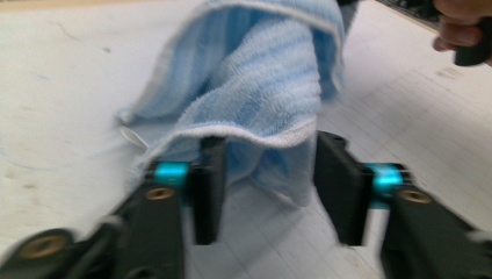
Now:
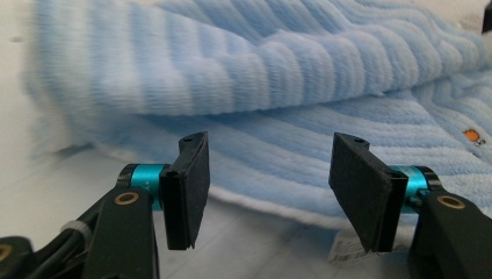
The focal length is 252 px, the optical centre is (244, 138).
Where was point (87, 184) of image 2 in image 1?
hidden
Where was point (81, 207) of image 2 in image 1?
hidden
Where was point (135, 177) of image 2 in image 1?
on the gripper
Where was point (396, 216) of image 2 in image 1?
on the gripper
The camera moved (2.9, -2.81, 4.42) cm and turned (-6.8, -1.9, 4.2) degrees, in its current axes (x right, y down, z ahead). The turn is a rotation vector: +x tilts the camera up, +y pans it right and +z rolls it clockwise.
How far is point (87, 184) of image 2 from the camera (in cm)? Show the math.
In image 1: hidden, so can't triangulate
Depth ≈ 12.3 cm
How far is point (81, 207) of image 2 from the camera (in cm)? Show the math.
In image 1: hidden, so can't triangulate
Depth ≈ 11.6 cm
